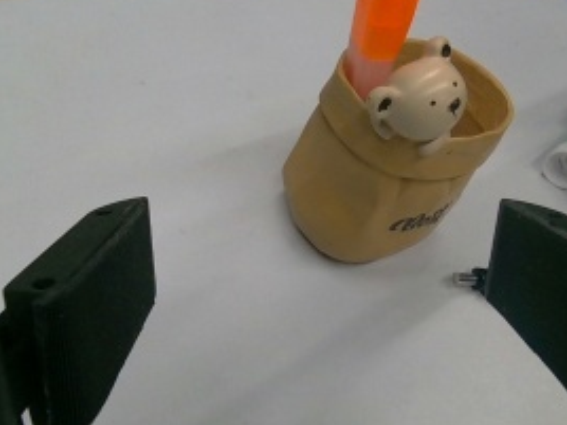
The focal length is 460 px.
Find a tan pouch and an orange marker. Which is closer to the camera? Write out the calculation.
Tan pouch: at (371, 195), depth ≈ 18.1 cm
Orange marker: at (377, 58), depth ≈ 16.1 cm
Depths: 16.1 < 18.1
Closer: orange marker
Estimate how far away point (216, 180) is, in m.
0.234
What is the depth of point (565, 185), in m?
0.286
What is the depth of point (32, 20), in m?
0.288
